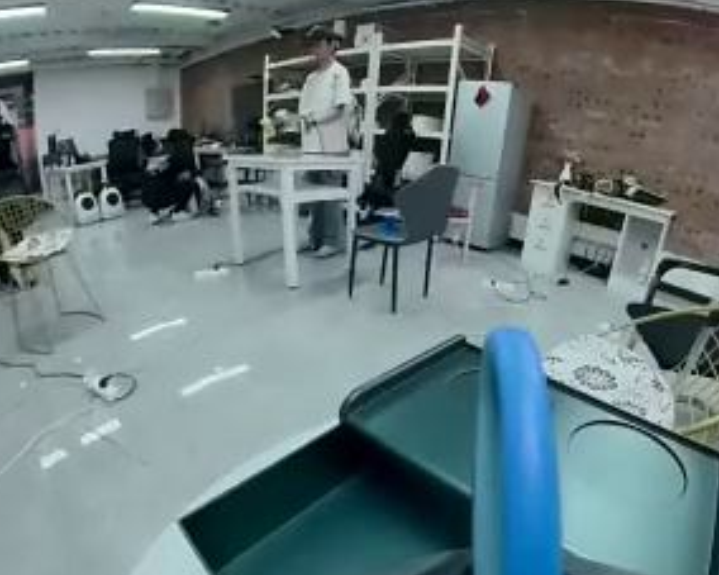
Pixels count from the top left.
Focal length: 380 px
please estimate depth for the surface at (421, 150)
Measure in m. 5.59
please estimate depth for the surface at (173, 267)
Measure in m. 4.33
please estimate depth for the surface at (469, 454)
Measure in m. 0.28
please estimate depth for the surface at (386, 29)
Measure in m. 5.69
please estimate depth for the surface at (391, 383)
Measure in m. 0.37
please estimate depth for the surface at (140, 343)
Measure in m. 2.73
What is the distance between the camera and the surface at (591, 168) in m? 4.40
